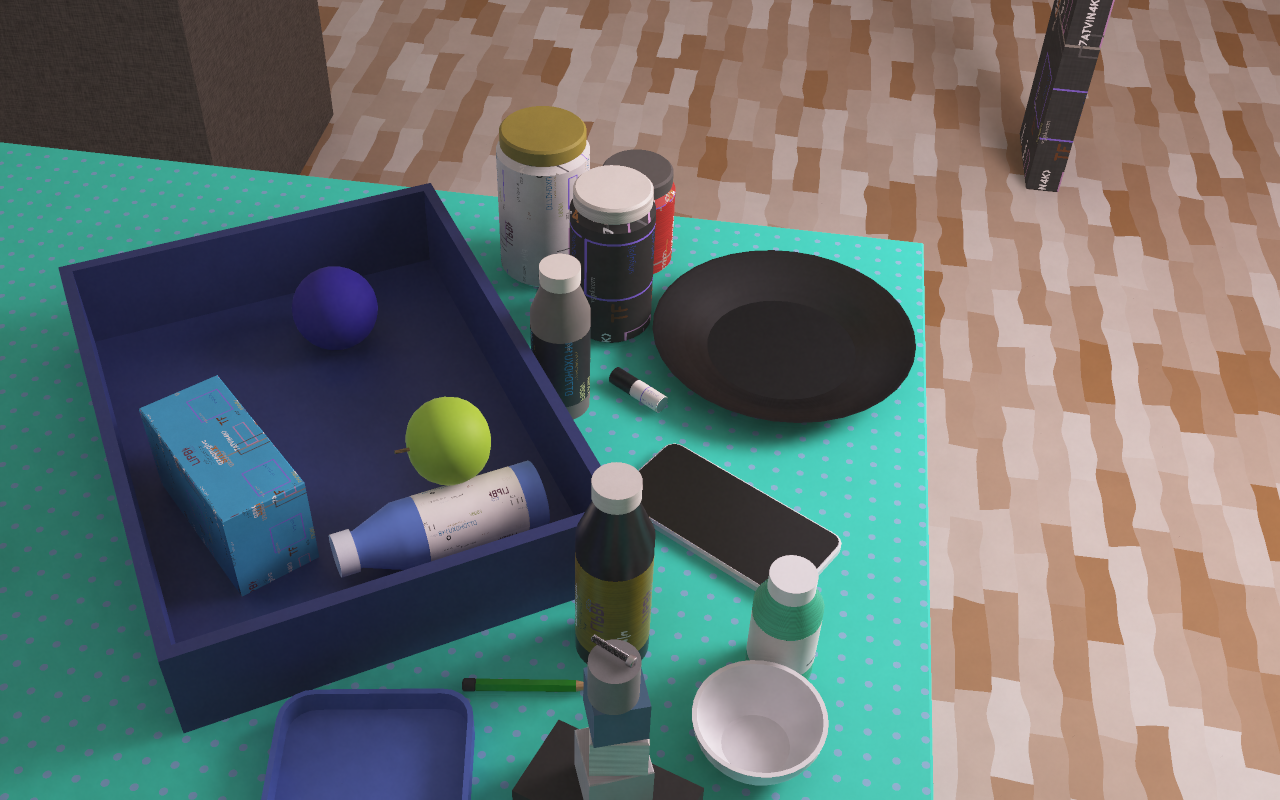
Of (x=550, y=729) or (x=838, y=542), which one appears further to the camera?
(x=838, y=542)

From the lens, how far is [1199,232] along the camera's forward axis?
2.467 m

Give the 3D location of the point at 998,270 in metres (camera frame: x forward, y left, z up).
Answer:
(2.367, -0.619, 0.224)

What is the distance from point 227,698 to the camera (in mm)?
844

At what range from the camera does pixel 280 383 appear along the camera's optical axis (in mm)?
1074

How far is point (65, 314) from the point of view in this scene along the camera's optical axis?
3.706ft

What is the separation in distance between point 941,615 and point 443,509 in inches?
42.00

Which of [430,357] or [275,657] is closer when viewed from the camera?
[275,657]

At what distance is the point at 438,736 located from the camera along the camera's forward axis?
84.9cm

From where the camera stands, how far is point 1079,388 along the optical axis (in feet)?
7.069

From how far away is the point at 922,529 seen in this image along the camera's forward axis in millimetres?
990

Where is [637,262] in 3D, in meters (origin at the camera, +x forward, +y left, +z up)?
(1.070, 0.002, 0.107)

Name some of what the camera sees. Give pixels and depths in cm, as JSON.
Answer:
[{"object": "jar", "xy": [537, 185], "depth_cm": 109.5}]

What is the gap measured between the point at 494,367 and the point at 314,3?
5.303 feet

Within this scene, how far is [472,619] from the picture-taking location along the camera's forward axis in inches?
35.39

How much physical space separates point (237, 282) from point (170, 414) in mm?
215

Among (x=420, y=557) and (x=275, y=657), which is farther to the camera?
(x=420, y=557)

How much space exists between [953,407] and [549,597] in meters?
1.318
